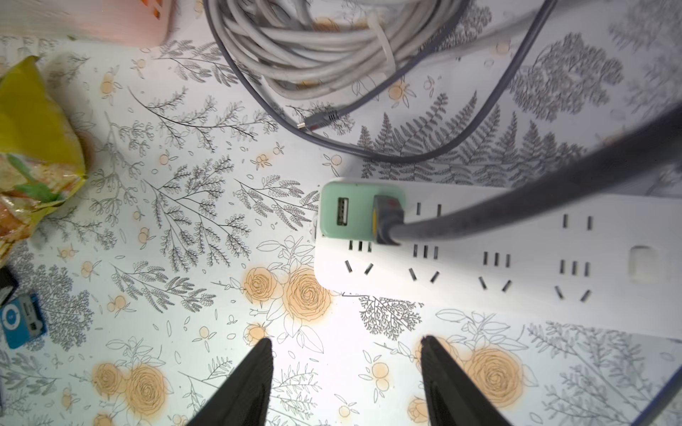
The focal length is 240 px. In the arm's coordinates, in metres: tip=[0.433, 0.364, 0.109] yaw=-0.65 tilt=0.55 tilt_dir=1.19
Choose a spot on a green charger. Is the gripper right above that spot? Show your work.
Green charger: at (354, 213)
Spot straight below the gripper: (365, 292)
Gap right in the picture ≈ -0.004 m
Gap up in the picture ≈ 0.055 m
Picture right, in the arm's axes = (cos(yaw), sin(yaw)) = (cos(-0.65), sin(-0.65)) = (0.796, -0.605)
Picture up, in the arm's axes = (-sin(yaw), cos(yaw)) = (0.605, 0.796)
Move = gap right * picture right + gap up * picture up = -0.004 * (0.796, -0.605) + 0.055 * (0.605, 0.796) = (0.030, 0.046) m
New position = tip + move = (0.433, 0.364) + (0.030, 0.046) = (0.463, 0.410) m
Distance to move = sqrt(0.030^2 + 0.046^2) = 0.055 m
Lined up (within 0.02 m)? 0.055 >= 0.02, so no
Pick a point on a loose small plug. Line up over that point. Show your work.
Loose small plug: at (317, 121)
Spot straight below the gripper: (365, 292)
Gap right in the picture ≈ -0.037 m
Gap up in the picture ≈ 0.124 m
Picture right, in the arm's axes = (cos(yaw), sin(yaw)) = (cos(-0.65), sin(-0.65)) = (0.796, -0.605)
Picture up, in the arm's axes = (-sin(yaw), cos(yaw)) = (0.605, 0.796)
Move = gap right * picture right + gap up * picture up = -0.037 * (0.796, -0.605) + 0.124 * (0.605, 0.796) = (0.046, 0.121) m
New position = tip + move = (0.433, 0.364) + (0.046, 0.121) = (0.479, 0.485) m
Distance to move = sqrt(0.046^2 + 0.121^2) = 0.129 m
Lined up before the move (within 0.02 m)? 0.129 >= 0.02, so no
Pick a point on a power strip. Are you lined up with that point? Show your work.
Power strip: at (517, 265)
Spot straight below the gripper: (365, 292)
Gap right in the picture ≈ 0.094 m
Gap up in the picture ≈ 0.026 m
Picture right, in the arm's axes = (cos(yaw), sin(yaw)) = (cos(-0.65), sin(-0.65)) = (0.796, -0.605)
Picture up, in the arm's axes = (-sin(yaw), cos(yaw)) = (0.605, 0.796)
Move = gap right * picture right + gap up * picture up = 0.094 * (0.796, -0.605) + 0.026 * (0.605, 0.796) = (0.091, -0.036) m
New position = tip + move = (0.433, 0.364) + (0.091, -0.036) = (0.524, 0.328) m
Distance to move = sqrt(0.091^2 + (-0.036)^2) = 0.098 m
Lined up (within 0.02 m)? 0.098 >= 0.02, so no
